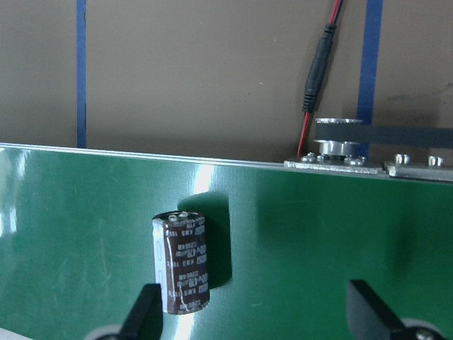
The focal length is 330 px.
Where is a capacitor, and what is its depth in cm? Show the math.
Position in the image: (178, 230)
Endpoints: (155, 264), (206, 260)
Apparent size = sqrt((206 - 155)^2 + (264 - 260)^2) = 51 px
True size ≈ 2.8 cm
Depth = focal length * true size / apparent size = 330 * 2.8 / 51 = 18.1 cm
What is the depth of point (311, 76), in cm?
22.5
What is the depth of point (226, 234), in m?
0.194
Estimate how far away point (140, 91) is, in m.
0.280
